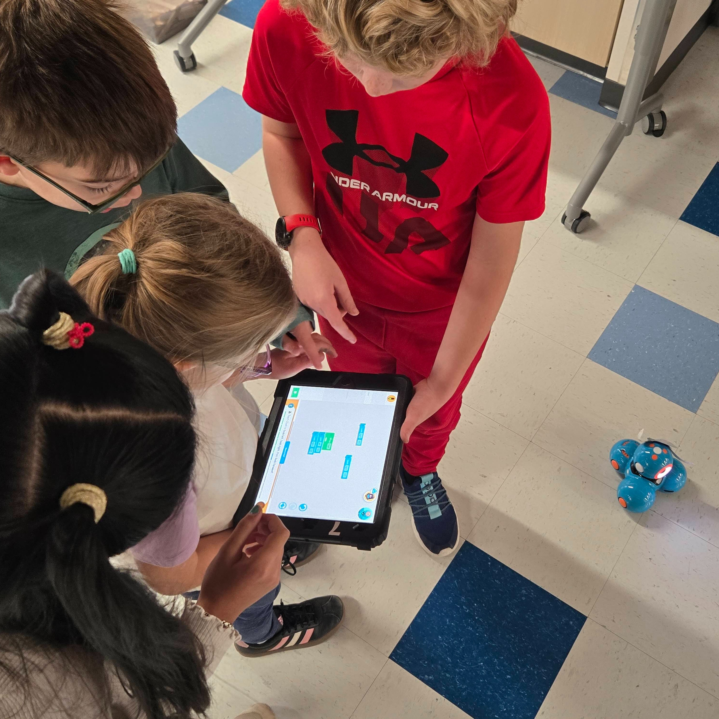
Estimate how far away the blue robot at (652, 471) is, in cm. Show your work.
Opposite edges: (612, 466), (684, 466)
True span: about 17.3 cm
Span in pixels = 684 - 612 = 72 px
Focal length: about 640 px
Depth = focal length * true span / span in pixels = 640 * 17.3 / 72 = 153.8 cm
